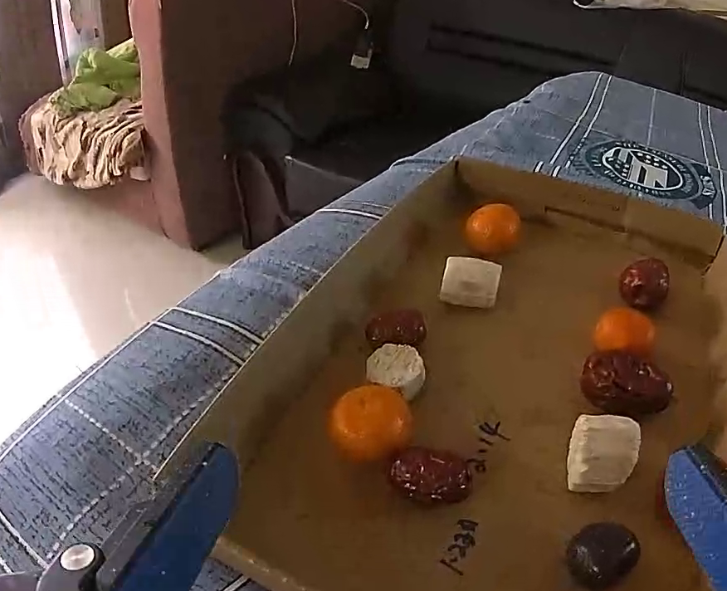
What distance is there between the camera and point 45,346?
136.1 cm

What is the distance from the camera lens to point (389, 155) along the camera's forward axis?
1291 mm

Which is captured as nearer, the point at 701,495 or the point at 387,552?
the point at 701,495

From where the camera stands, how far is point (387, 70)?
1.583 meters

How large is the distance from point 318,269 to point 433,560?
0.601ft

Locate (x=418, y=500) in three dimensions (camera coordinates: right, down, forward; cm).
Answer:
(1.9, 7.7, 18.0)

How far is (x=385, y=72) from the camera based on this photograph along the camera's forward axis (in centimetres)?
157.3

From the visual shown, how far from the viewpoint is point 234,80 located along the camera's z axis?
141.1cm

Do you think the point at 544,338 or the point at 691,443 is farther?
the point at 544,338

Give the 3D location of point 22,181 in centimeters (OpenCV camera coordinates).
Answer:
(-191.8, -60.9, 231.8)

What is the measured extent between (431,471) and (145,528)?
12.4cm

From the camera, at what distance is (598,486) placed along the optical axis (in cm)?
17.2

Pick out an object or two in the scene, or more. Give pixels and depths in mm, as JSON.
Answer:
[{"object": "dark plum", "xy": [602, 556], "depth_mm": 144}]

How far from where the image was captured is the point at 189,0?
3.831 feet

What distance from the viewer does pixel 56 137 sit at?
73.51 inches

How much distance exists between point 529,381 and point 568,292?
0.078m

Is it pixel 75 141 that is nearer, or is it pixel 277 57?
pixel 277 57

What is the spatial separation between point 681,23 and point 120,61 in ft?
7.118
